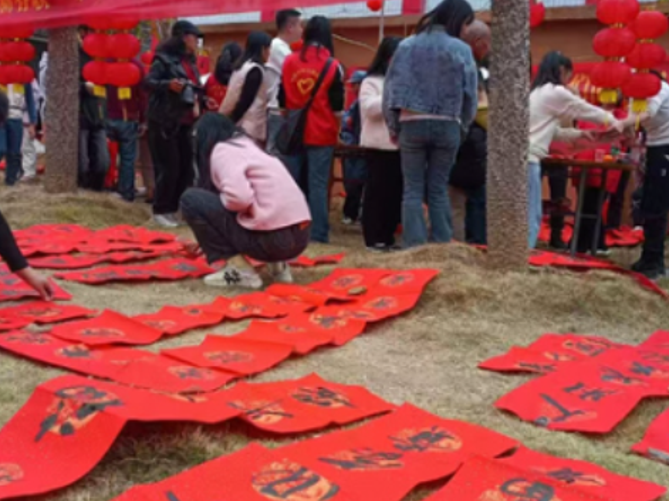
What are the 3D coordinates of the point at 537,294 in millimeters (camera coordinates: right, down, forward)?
(955, 206, 3921)

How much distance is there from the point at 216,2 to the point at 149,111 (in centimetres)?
119

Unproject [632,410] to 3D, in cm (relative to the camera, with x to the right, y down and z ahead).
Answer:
(93, 50, 263)

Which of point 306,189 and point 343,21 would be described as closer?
point 306,189

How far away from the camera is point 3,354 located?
2751 millimetres

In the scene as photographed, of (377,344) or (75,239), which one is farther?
(75,239)

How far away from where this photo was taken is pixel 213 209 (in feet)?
13.1

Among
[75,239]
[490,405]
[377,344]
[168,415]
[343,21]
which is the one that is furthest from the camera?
[343,21]

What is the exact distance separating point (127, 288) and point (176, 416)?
214 centimetres

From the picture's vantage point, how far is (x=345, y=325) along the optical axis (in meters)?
3.37

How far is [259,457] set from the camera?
1912mm

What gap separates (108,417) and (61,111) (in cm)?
547

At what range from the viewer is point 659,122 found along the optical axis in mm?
5386

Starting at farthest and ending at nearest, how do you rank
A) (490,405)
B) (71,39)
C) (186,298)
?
(71,39)
(186,298)
(490,405)

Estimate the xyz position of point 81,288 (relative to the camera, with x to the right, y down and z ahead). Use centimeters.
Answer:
(-123, 19, 395)

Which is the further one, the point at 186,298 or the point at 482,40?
the point at 482,40

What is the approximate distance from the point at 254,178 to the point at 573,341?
159 centimetres

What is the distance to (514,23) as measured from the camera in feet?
13.2

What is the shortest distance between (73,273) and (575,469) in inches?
117

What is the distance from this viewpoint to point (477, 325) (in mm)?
3557

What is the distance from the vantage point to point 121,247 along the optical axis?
4.98 m

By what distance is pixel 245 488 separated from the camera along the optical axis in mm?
1765

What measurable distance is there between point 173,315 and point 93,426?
148cm
